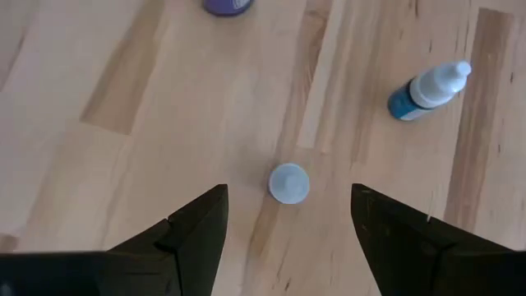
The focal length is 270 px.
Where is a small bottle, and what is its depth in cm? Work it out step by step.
Location: (288, 182)
Opposite edges: (268, 183), (309, 183)
Size in the image = 309 − 268 = 41 px
Physical size ≈ 1.8 cm
Depth = focal length × physical size / size in the image = 270 × 1.8 / 41 = 11.9 cm
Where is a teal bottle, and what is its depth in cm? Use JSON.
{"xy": [427, 89], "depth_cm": 12.0}
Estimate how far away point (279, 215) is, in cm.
14.5
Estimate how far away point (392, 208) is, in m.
0.079
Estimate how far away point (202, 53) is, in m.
0.159
